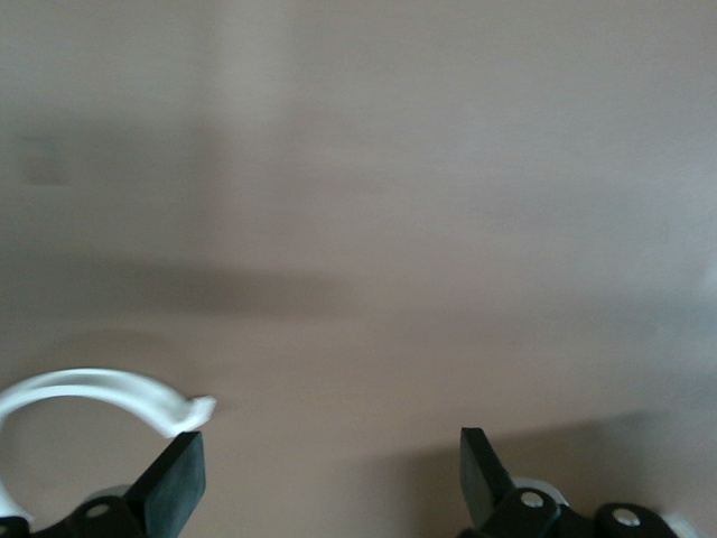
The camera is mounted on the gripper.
Of the spot at pixel [297, 263] and the spot at pixel [380, 411], which one is farther from the camera?
=> the spot at pixel [380, 411]
Of the spot at pixel [450, 144] and the spot at pixel [243, 461], which one is farther from the camera?
=> the spot at pixel [243, 461]
Of the spot at pixel [138, 382] and the spot at pixel [38, 82], which one is farther from the camera?
=> the spot at pixel [138, 382]
Distance, the spot at pixel [380, 411] to the spot at pixel [439, 133]? A rough figure will do.
=> about 0.22m
Between the spot at pixel [138, 382] and the spot at pixel [450, 144], how far is it? A rough figure will do.
=> about 0.28m
Taking depth into account, what's the distance between the spot at pixel [297, 263] and the spot at pixel [243, 461]? A rough figure will do.
=> about 0.17m
Report the depth value at the spot at pixel [439, 133]. A rough figure will do.
=> about 0.30m
